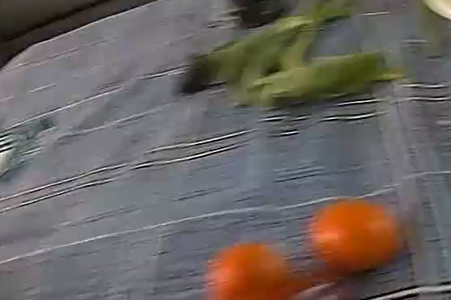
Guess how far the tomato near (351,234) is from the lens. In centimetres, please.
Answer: Approximately 20.9 centimetres.
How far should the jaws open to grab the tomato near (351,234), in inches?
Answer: Approximately 1.5 inches.
